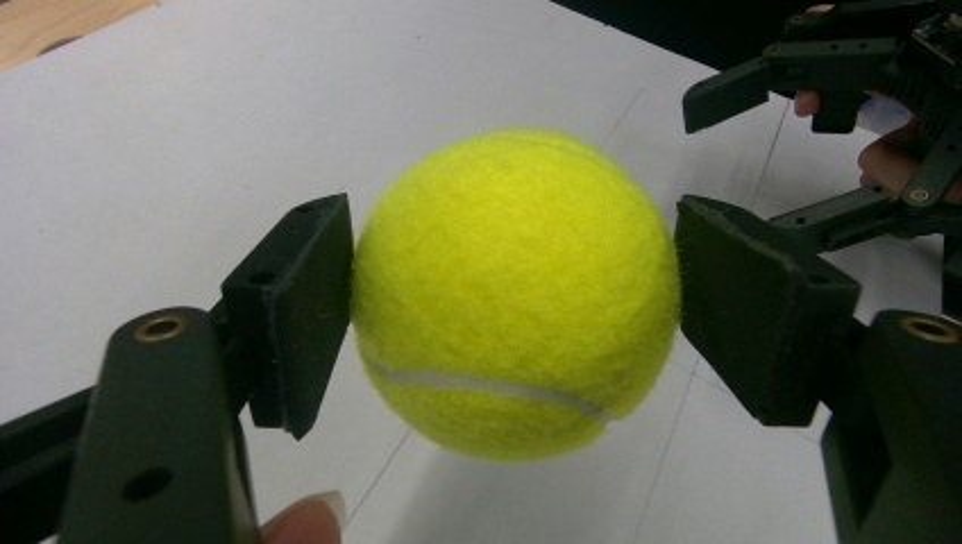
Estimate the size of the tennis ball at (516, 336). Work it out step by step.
True size ≈ 5.3 cm
Endpoints: (516, 130), (516, 459)
Size in the image = 459 − 130 = 329 px
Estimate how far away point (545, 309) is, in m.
0.068
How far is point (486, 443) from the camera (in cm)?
7.7
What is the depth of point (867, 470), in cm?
6.4
